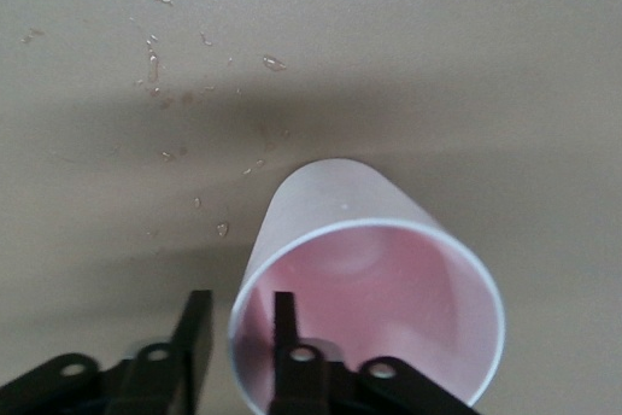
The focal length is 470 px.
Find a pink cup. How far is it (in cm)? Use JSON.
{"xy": [382, 282], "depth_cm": 18.8}
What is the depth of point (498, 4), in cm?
18.0
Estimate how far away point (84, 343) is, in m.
0.22
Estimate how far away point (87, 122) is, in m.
0.19
